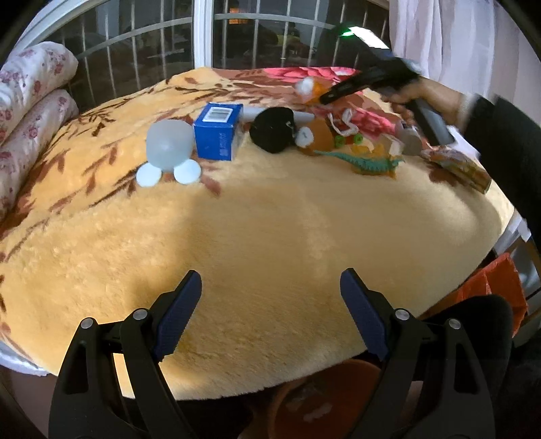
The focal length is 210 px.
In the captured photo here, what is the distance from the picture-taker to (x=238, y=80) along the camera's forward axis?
0.468 meters

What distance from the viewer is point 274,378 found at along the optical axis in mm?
110

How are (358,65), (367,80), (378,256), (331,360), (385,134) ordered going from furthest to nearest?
(358,65)
(385,134)
(367,80)
(378,256)
(331,360)

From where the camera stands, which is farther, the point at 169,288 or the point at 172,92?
the point at 172,92

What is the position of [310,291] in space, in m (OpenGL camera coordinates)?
(0.025, -0.047, -0.129)

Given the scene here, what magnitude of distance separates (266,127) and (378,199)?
161 mm

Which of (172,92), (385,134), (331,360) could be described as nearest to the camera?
(331,360)

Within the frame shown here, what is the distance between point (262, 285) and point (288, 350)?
46 millimetres

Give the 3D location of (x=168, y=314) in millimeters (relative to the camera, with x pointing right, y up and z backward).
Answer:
(-44, -40, -75)

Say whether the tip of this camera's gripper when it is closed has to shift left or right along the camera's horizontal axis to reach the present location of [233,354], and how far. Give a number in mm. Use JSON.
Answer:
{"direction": "left", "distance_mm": 23}

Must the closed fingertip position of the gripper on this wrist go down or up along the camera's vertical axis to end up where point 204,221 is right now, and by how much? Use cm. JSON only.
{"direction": "up", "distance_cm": 3.4}

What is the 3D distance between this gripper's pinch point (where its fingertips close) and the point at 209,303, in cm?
4.4

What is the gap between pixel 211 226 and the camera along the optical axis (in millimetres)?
159

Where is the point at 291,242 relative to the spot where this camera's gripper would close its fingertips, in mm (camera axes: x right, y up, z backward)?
(14, 18, -21)

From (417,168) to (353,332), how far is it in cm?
28.4

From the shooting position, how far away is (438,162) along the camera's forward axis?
27.2cm

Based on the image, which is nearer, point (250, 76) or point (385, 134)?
point (385, 134)

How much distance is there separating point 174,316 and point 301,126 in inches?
10.82

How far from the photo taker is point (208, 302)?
0.391ft

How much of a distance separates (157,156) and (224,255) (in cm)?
14.8

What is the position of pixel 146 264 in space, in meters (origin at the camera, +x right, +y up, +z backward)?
(-0.092, -0.033, -0.130)

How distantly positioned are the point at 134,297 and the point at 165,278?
0.028 meters

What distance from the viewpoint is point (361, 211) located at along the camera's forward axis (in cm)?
18.1

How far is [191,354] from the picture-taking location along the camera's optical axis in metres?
0.101

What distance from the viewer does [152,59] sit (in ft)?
1.554

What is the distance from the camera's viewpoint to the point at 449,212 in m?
0.192
